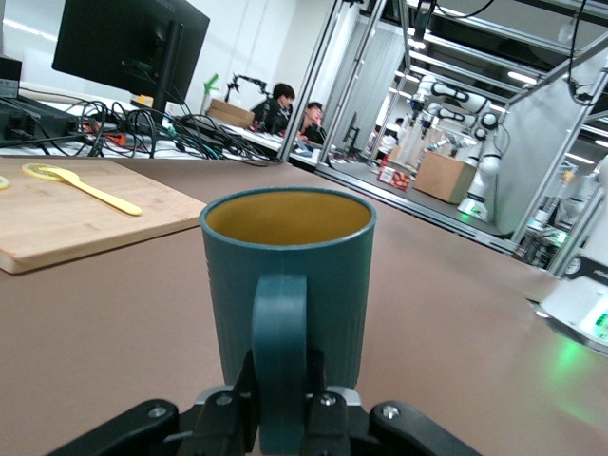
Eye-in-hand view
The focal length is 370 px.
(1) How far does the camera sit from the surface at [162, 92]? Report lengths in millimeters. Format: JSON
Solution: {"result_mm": 1082}
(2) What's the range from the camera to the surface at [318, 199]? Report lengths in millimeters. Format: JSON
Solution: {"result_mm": 190}
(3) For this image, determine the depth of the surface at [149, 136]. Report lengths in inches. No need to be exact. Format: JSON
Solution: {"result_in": 38}
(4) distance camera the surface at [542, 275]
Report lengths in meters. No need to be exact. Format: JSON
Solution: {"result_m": 1.25}
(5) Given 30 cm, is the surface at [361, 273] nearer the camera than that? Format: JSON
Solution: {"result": true}
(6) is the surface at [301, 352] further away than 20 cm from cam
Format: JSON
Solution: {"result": false}
